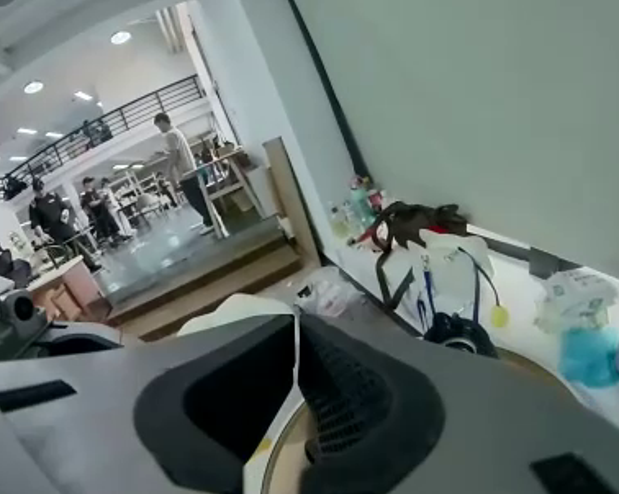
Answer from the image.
the point at [295, 277] distance from viewpoint: 1885 millimeters
farther from viewpoint the point at [289, 254] vs the teapot at [464, 336]: the point at [289, 254]
real distance the point at [467, 30] to the teapot at [464, 336]: 621 millimeters
the point at [387, 26] distance from lens: 551 millimeters
